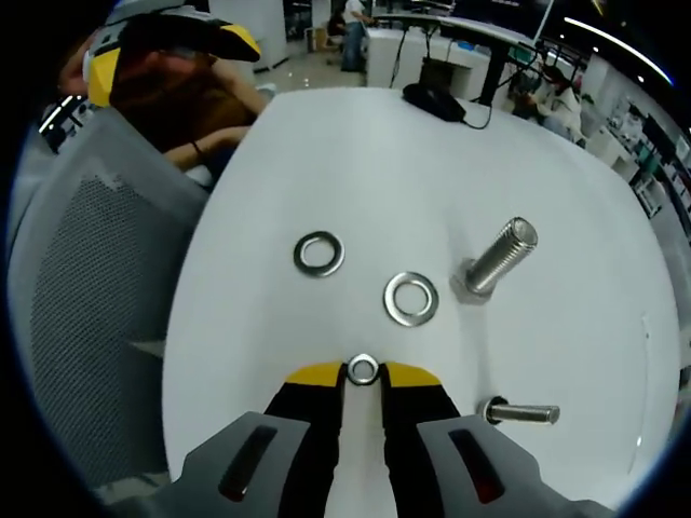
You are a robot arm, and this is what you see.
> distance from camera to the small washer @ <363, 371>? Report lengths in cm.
12.2cm.
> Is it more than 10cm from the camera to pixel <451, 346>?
Yep.
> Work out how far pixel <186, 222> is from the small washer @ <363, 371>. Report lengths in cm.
22.4cm.
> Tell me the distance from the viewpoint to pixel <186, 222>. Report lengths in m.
0.193m.
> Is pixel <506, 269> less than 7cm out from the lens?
Nope.
